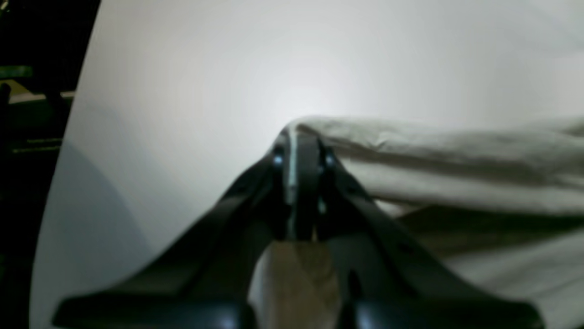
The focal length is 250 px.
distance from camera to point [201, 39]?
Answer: Approximately 309 millimetres.
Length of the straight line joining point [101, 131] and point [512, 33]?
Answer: Somewhere around 472 millimetres.
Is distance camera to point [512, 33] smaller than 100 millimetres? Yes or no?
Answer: No.
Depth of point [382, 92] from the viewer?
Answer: Somewhere near 264 millimetres.
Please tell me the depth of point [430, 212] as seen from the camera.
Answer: Somewhere near 199 millimetres.
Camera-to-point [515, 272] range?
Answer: Roughly 186 millimetres from the viewpoint.
